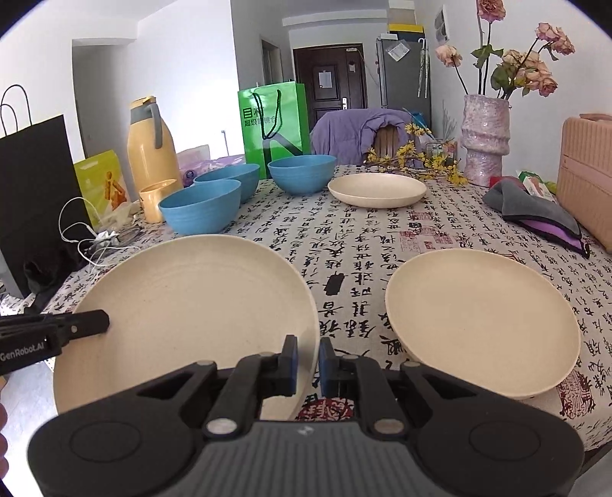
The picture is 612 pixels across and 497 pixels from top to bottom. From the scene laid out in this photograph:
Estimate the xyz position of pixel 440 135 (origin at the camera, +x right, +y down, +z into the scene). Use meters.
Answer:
(1.226, -1.299, 2.175)

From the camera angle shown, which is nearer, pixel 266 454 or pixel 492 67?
pixel 266 454

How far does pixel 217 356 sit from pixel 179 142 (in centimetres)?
338.6

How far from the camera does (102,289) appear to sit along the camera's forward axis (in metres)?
0.173

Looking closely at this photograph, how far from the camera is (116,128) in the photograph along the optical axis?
2799mm

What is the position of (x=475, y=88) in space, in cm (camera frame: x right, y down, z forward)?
(103.7, -116.2, 123.5)

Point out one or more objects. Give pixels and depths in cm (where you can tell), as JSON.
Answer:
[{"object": "black bag", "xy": [34, 184]}, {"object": "large cream plate", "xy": [191, 306], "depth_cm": 19.3}]

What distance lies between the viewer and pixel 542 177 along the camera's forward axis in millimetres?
719

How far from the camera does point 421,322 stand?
24.0 cm

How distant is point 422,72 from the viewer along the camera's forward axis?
224.8 cm

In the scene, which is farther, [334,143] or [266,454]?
[334,143]

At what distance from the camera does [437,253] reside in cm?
28.4

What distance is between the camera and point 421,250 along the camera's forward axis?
346mm

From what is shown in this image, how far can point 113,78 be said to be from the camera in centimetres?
237.5

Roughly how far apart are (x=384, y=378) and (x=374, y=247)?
0.300m

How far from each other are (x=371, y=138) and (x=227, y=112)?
2059 mm

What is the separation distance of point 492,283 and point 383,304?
0.133 m

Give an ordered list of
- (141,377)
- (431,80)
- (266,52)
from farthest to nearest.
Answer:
(266,52) > (431,80) > (141,377)
